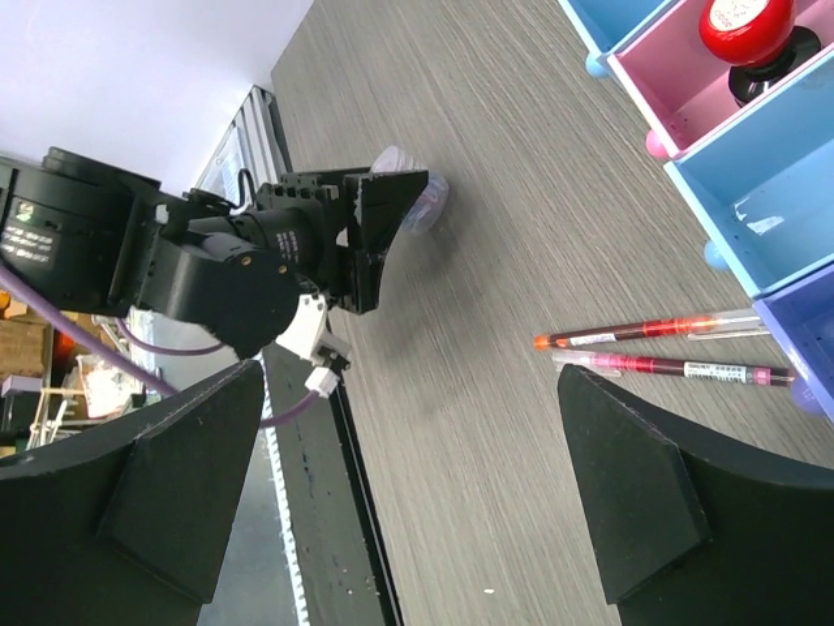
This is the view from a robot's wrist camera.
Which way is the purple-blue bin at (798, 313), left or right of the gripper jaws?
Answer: right
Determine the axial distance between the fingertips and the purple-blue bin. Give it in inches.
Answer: around 2.5 inches
